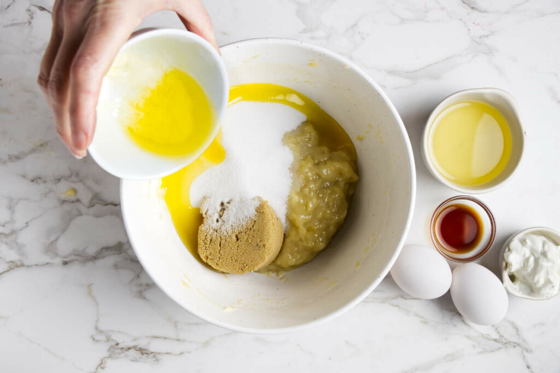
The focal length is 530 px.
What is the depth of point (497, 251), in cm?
46.8
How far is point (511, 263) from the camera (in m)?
0.445
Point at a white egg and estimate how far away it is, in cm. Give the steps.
Location: (479, 295)
Edge pixels: (458, 265), (499, 321)
Span in pixels = √((499 − 458)² + (321 − 265)²) = 69 px
Actual span ≈ 5.7 cm
Distance = focal length × actual span ÷ span in pixels = 530 × 5.7 ÷ 69 = 43.8 cm
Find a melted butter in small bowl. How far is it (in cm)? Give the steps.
Location: (473, 140)
Edge pixels: (444, 184), (506, 93)
Span in pixels = √((506 − 444)² + (184 − 93)²) = 110 px
Actual span ≈ 9.4 cm
Distance = focal length × actual span ÷ span in pixels = 530 × 9.4 ÷ 110 = 45.3 cm
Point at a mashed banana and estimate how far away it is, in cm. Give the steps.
Location: (314, 197)
Edge pixels: (301, 264), (311, 124)
Span in pixels = √((311 − 301)² + (264 − 124)²) = 140 px
Actual span ≈ 11.4 cm
Distance = focal length × actual span ÷ span in pixels = 530 × 11.4 ÷ 140 = 43.2 cm
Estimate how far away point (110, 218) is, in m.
0.448
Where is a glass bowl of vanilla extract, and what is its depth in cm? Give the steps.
Location: (462, 228)
Edge pixels: (462, 195), (464, 262)
Span in pixels = √((464 − 462)² + (262 − 195)²) = 67 px
Actual span ≈ 5.8 cm
Distance = focal length × actual span ÷ span in pixels = 530 × 5.8 ÷ 67 = 45.9 cm
